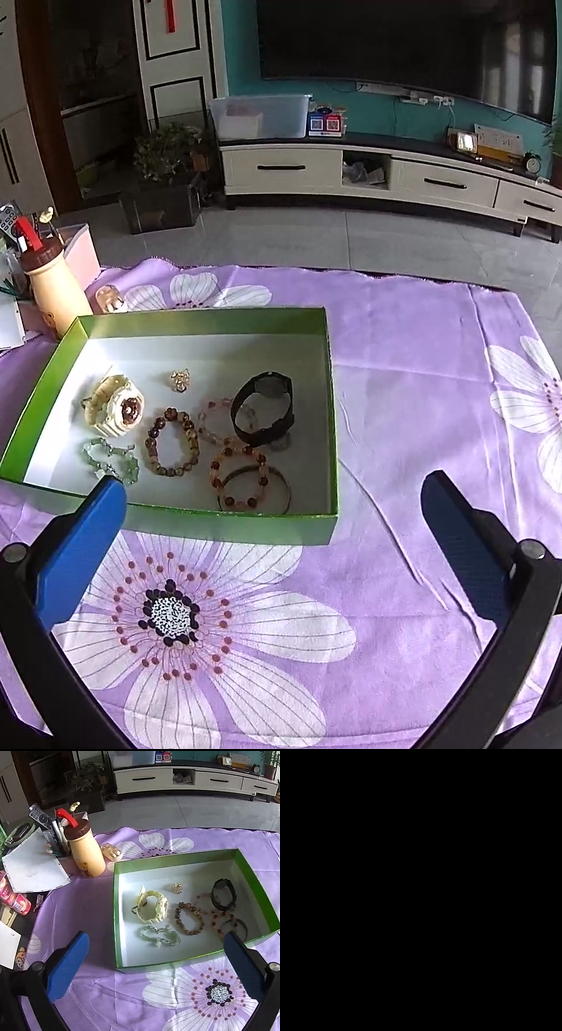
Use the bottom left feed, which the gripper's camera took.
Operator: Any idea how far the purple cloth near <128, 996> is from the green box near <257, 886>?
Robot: 12.3 in
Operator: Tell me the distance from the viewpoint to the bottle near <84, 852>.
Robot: 13.7 in
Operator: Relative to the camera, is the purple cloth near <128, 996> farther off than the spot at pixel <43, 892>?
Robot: no
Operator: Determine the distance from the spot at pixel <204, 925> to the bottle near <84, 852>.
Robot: 11.7 in
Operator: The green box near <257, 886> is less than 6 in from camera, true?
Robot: no
